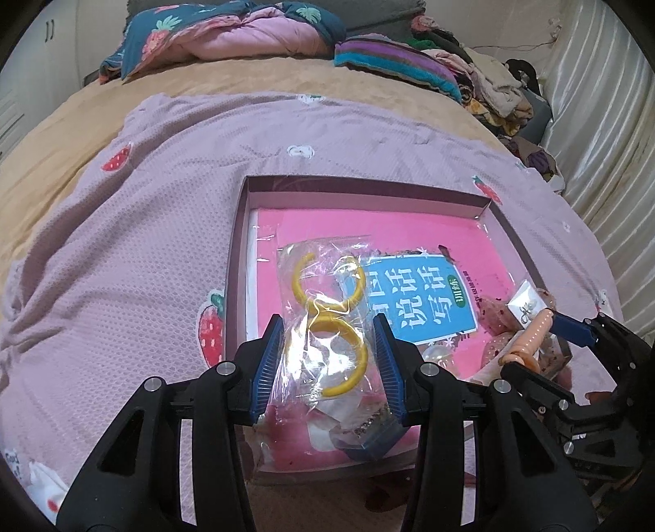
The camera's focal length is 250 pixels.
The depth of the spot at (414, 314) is 7.6 inches.
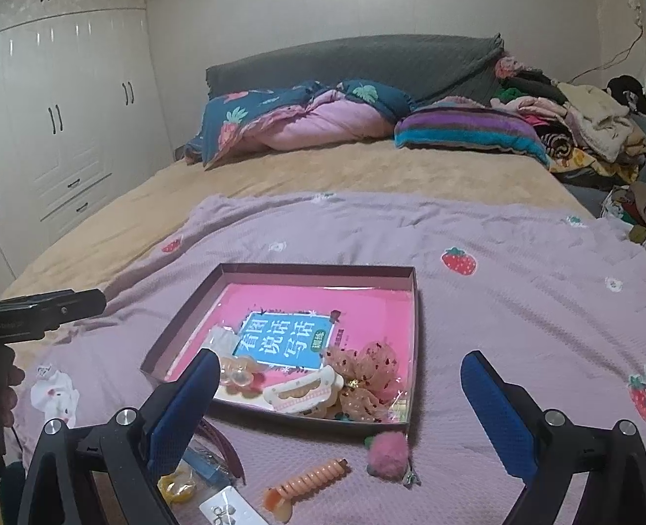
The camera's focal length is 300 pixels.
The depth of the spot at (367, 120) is 46.9 inches.
